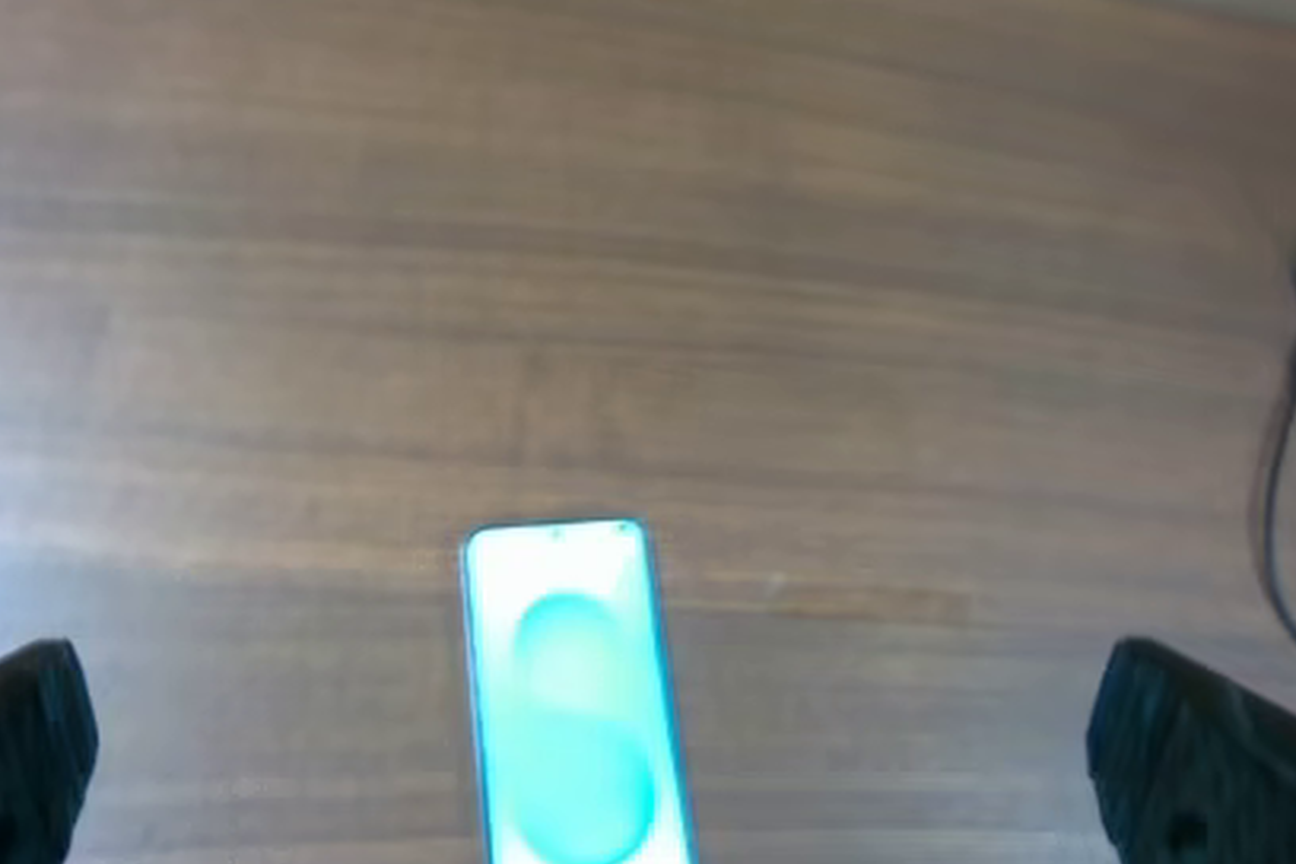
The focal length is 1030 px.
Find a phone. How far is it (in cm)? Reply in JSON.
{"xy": [573, 706], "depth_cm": 36.6}
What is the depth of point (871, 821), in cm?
37.7
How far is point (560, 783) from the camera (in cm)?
35.4
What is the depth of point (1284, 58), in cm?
63.3
